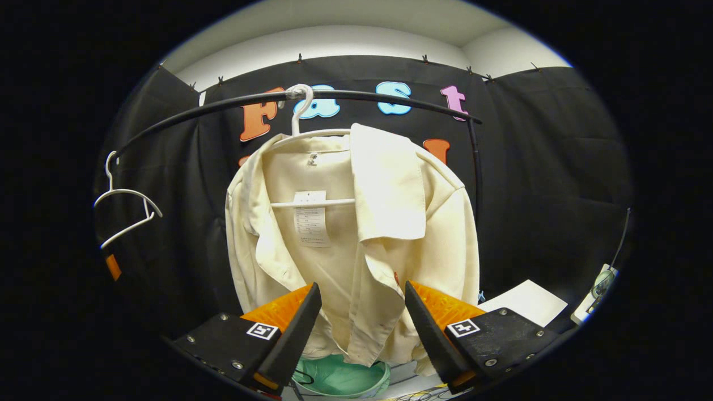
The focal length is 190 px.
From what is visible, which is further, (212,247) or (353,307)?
(212,247)

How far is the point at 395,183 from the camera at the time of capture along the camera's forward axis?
156 mm

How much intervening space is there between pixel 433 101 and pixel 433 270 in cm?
109.6

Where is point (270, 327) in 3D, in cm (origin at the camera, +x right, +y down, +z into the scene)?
(-4.5, 7.3, 6.2)

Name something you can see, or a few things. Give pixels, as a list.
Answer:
- shirt (358,233)

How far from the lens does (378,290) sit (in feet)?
0.520

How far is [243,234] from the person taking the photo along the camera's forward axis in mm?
256

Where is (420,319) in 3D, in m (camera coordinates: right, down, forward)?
(0.041, 0.087, 0.087)

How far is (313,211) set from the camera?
0.236 metres

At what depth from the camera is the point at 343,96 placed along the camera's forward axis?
0.244 m

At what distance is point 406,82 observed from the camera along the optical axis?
83.2 centimetres

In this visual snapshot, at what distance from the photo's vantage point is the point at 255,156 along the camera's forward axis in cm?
22.0

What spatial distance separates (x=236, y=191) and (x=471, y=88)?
148.0cm

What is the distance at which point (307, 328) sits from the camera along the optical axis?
89 millimetres

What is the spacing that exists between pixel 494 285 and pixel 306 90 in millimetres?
1922

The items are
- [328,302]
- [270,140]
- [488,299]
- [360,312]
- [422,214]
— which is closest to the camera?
[422,214]

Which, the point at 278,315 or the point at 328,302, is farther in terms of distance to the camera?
the point at 328,302

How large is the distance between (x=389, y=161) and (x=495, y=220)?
1.302 metres
